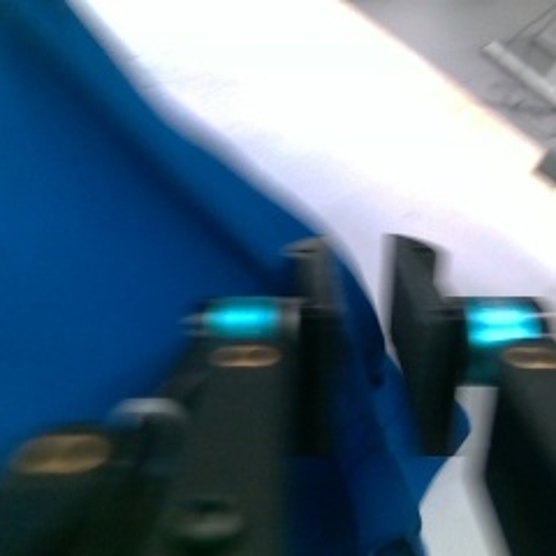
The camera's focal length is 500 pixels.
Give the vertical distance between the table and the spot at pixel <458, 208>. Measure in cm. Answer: 0.0 centimeters
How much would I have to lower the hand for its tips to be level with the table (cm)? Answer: 5.0 centimeters
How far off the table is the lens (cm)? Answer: 12.6 centimeters
